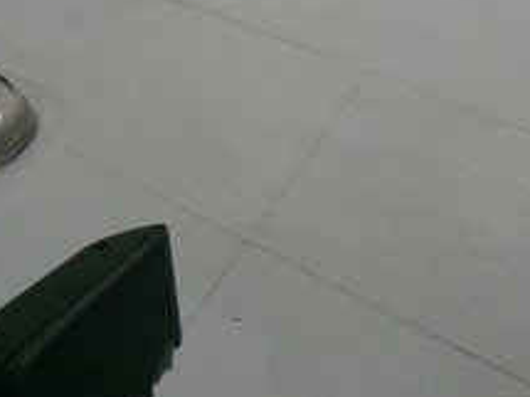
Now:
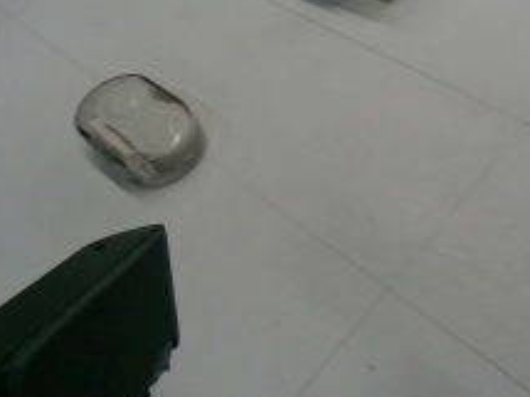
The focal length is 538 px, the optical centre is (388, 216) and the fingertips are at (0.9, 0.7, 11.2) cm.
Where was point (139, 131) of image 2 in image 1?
out of view
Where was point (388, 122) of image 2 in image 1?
[234, 83]
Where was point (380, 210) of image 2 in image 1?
[233, 168]
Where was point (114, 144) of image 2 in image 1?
out of view
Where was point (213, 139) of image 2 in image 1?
[45, 115]
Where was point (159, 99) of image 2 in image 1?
out of view
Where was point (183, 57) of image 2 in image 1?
[1, 34]
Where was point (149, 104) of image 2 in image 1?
out of view
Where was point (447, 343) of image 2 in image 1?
[312, 286]
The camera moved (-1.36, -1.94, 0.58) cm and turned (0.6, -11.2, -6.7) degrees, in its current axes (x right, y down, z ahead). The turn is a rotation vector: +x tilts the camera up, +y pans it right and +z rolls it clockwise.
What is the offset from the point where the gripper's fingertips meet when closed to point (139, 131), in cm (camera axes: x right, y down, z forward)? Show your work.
Same point in image 1: out of view, so can't triangulate
Depth by eye ≈ 23.8 cm
Right of the camera = (x - centre x) × depth / focal length = (139 - 388) × 23.8 / 538 = -11.0 cm
Down from the camera = (y - centre y) × depth / focal length = (131 - 216) × 23.8 / 538 = -3.8 cm
Offset = (right, down, depth) - fingertips = (-11.0, -3.8, 23.8) - (0.9, 0.7, 11.2) = (-11.9, -4.5, 12.6) cm
Would closing now pinch that exact spot? no
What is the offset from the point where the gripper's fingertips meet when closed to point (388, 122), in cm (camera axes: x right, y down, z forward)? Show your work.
Same point in image 1: (234, 83)
Lens distortion: small
With the camera's turn undone = (234, 83) rotated by (-0.6, 11.2, 6.7) degrees = (359, 83)
Parallax in y = 83 - 122 = -39 px
Pixels from centre = 83 - 216 = -133 px
Depth = (focal length × move down - pixels from centre × move ahead) / parallax = (538 × (-1.94) - (-133) × 0.58) / (-39) = (-1043.72 - (-77.14)) / (-39) = -966.58 / (-39) = 24.8 cm
Right of the camera = (x - centre x) × depth / focal length = (388 - 388) × 24.8 / 538 = 0.0 cm
Down from the camera = (y - centre y) × depth / focal length = (122 - 216) × 24.8 / 538 = -4.3 cm
Offset = (right, down, depth) - fingertips = (0.0, -4.3, 24.8) - (0.9, 0.7, 11.2) = (-0.9, -5.0, 13.6) cm
Would closing now pinch that exact spot? no
